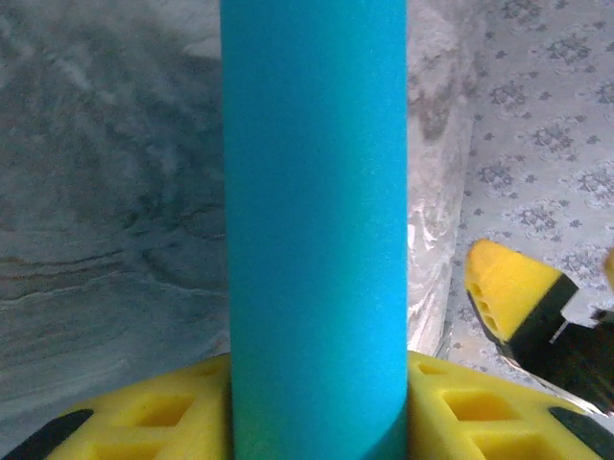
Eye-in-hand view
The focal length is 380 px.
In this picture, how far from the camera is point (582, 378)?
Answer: 19.9 cm
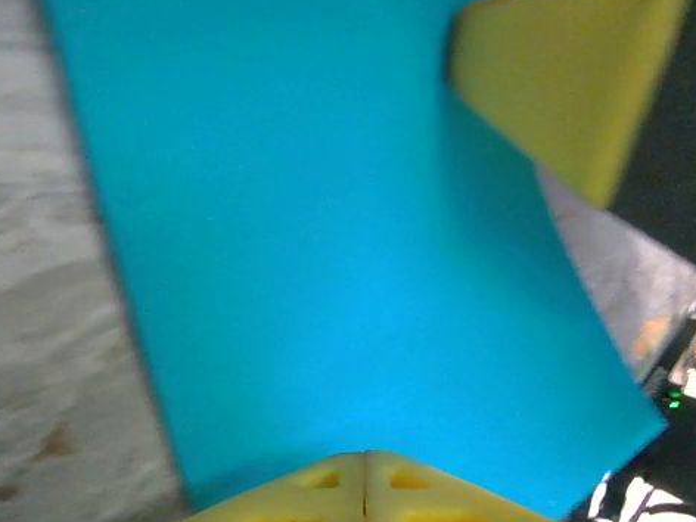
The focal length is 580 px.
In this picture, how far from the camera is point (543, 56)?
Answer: 9.4 cm
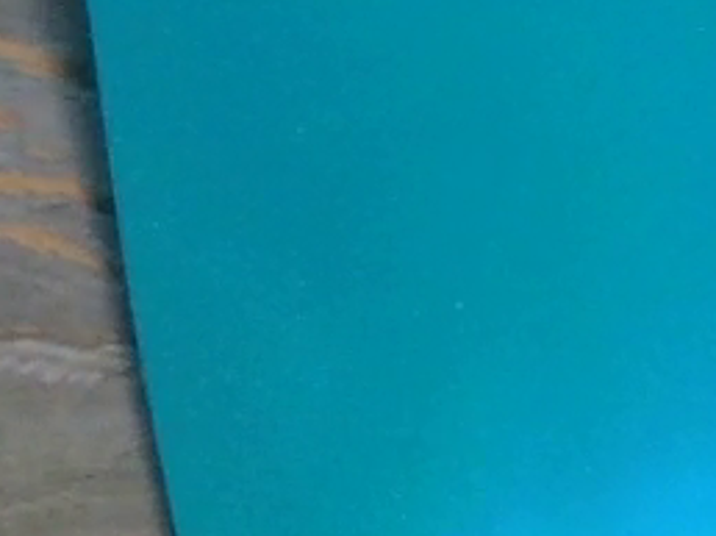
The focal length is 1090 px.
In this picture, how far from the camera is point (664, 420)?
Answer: 12.0 cm
